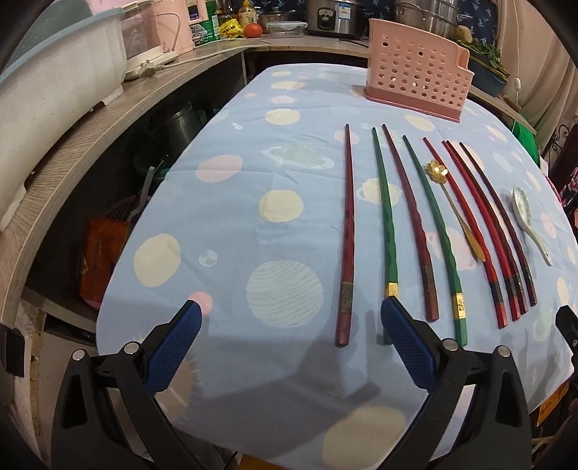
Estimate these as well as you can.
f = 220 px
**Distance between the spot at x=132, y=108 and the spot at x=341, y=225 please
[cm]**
Approximately 27.9 cm.

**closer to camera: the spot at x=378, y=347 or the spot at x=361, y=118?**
The spot at x=378, y=347, I think.

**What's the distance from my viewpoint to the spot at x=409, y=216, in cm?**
Approximately 16.7 cm.

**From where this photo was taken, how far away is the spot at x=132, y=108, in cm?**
Somewhere near 18.9 cm.

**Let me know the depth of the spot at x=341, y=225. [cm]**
16.4 cm from the camera.

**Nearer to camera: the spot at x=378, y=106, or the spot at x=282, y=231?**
The spot at x=282, y=231 is the nearer one.

